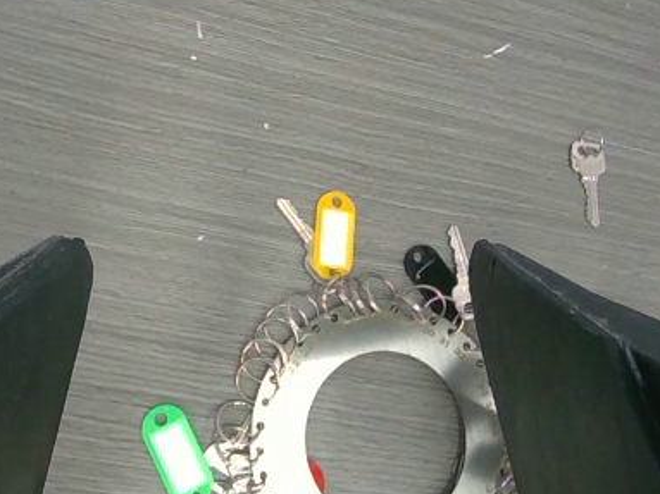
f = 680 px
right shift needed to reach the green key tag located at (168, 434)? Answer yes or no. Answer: no
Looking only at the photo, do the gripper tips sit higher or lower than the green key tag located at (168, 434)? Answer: The gripper tips are higher in the photo.
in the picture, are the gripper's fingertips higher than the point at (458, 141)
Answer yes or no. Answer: No.
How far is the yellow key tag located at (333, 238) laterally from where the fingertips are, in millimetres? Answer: Looks like 25 millimetres to the right.
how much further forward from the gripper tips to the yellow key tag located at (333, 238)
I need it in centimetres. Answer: Roughly 12.2 centimetres.
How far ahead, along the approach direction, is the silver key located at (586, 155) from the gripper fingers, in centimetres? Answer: I'd say 19.0 centimetres.
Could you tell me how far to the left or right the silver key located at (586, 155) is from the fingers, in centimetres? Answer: Probably 18.5 centimetres to the right.
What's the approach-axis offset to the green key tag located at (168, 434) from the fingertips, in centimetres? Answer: The green key tag located at (168, 434): 2.7 centimetres.
